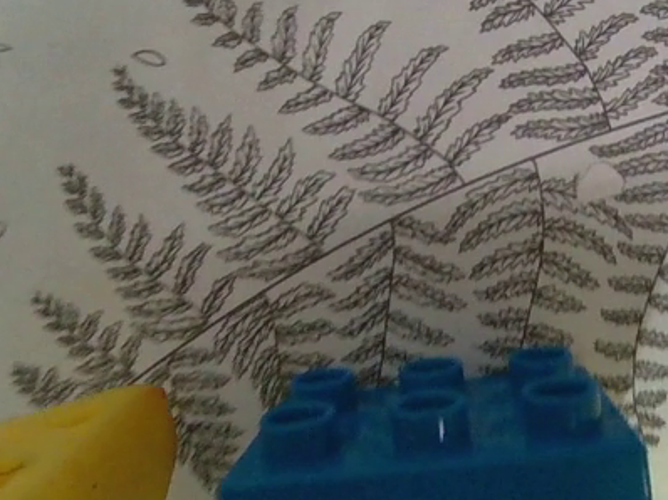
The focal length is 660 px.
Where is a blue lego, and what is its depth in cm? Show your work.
Position in the image: (440, 473)
Edge pixels: (237, 461), (645, 461)
Size in pixels = 645 − 237 = 408 px
Physical size ≈ 4.6 cm
Distance = focal length × physical size ÷ size in pixels = 660 × 4.6 ÷ 408 = 7.4 cm
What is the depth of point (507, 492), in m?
0.07
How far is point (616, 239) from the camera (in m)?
0.10
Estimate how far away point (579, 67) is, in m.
0.10
